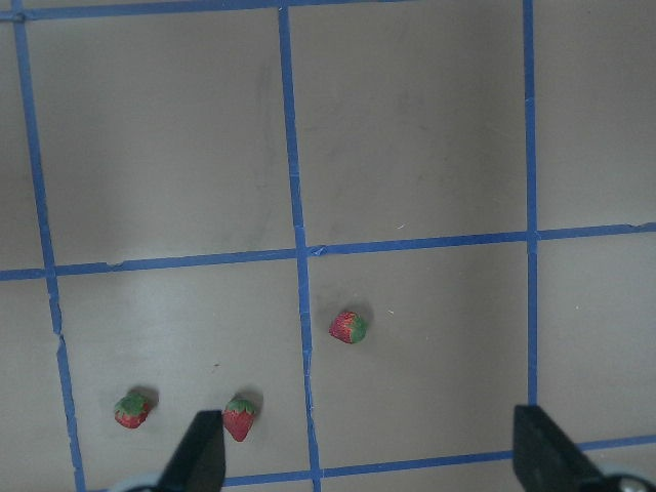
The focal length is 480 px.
Question: So how far is the spot at (372, 228) from the spot at (133, 279)? (Unit: centimetres)
Answer: 23.4

Question: I'd like the distance from the camera to the spot at (133, 279). (Unit: centimetres)
Answer: 45.4

Question: Please tell me the depth of the spot at (391, 336) as seen from the camera. (Unit: centimetres)
Answer: 47.7

